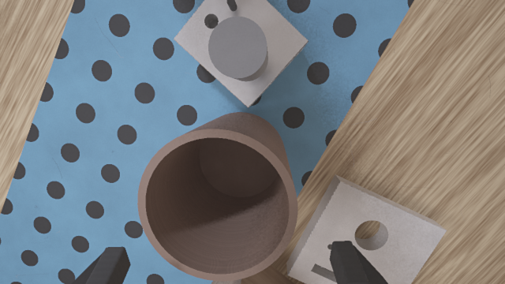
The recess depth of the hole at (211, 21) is 0.02 m.
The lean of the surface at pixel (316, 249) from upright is 90°.
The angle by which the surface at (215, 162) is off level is 0°.
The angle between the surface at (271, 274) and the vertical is 0°.
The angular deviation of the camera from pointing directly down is 11°.
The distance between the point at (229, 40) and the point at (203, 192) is 0.14 m.
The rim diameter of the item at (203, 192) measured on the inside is 0.08 m.
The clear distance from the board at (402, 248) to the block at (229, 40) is 0.10 m.
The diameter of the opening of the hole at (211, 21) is 0.01 m.
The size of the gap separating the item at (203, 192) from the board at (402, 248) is 0.05 m.
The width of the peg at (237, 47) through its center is 0.03 m.
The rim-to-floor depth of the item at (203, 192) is 0.11 m.
